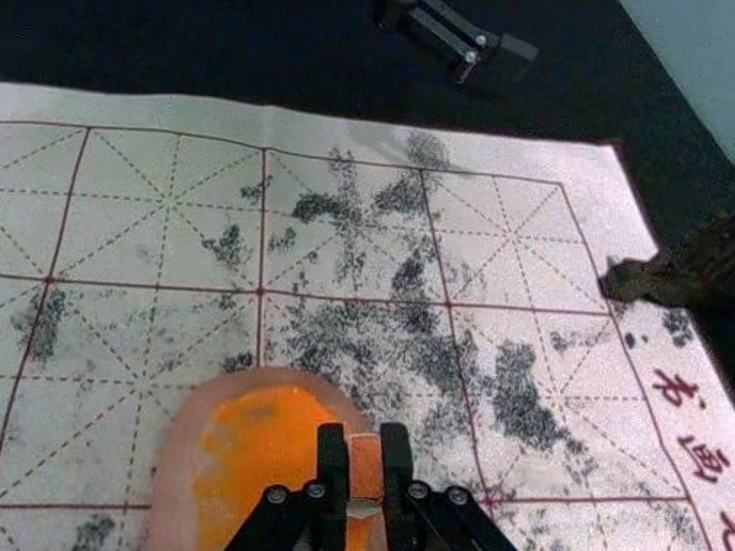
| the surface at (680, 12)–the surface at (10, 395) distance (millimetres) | 566 |
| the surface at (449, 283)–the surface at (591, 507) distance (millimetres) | 124 |
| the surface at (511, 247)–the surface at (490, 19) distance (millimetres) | 251 |
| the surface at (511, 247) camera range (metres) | 0.34 |
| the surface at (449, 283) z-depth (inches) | 12 |
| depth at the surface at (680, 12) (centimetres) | 50 |
